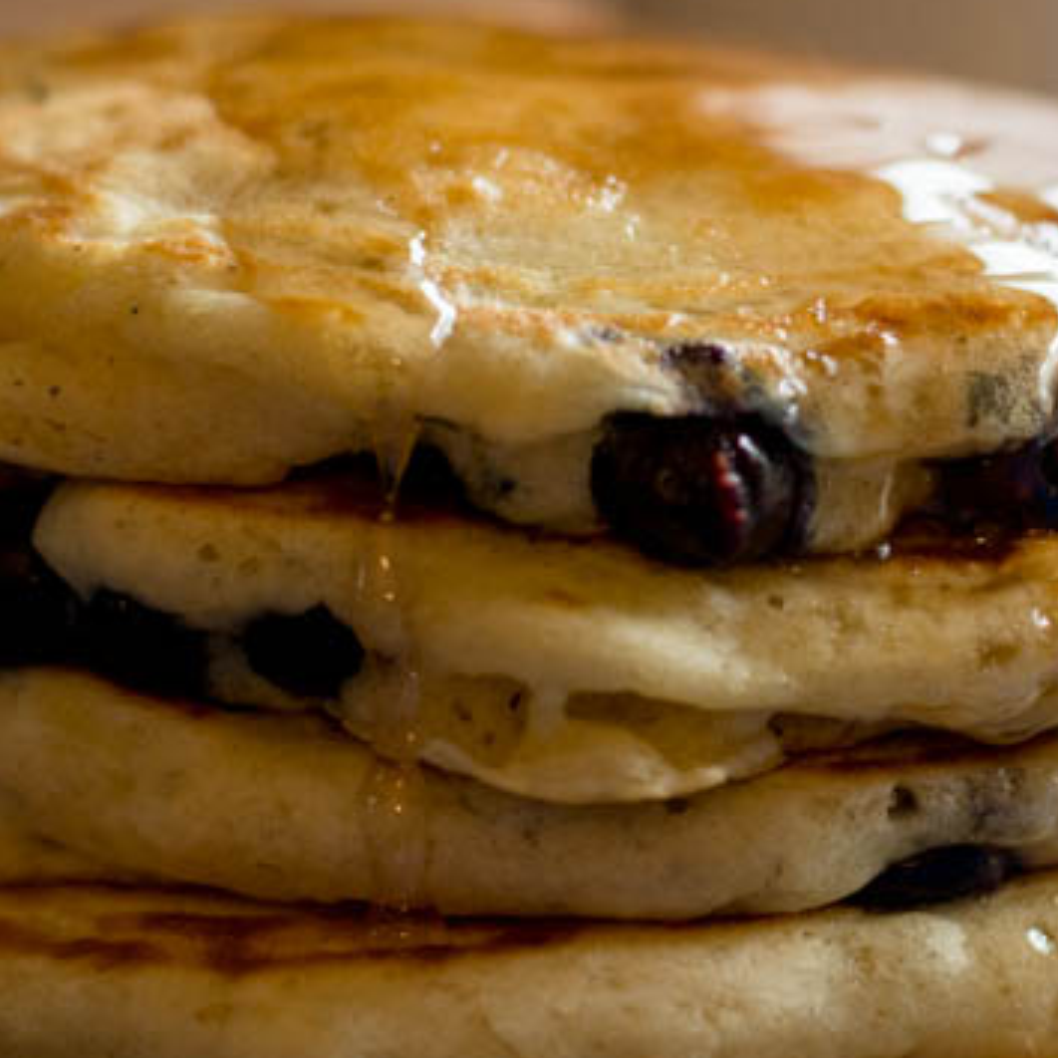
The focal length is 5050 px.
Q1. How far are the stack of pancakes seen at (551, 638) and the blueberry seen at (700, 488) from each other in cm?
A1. 1.3 cm

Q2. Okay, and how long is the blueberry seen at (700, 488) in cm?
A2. 1.3 cm

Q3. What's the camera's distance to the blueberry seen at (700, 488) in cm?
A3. 29.6 cm

